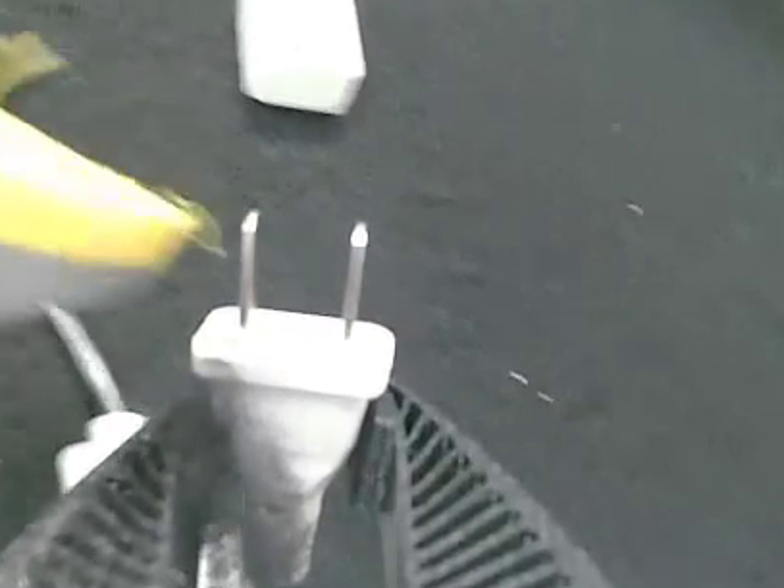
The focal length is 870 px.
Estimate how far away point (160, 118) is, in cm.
24.2
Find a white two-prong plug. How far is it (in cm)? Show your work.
Pixel: (295, 376)
Edge pixels: (192, 348), (360, 420)
Size in pixels = sqrt((360 - 192)^2 + (420 - 348)^2) = 183 px
True size ≈ 2.4 cm
Distance = focal length * true size / size in pixels = 870 * 2.4 / 183 = 11.4 cm
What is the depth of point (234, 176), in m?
0.241
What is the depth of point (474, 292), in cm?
25.0
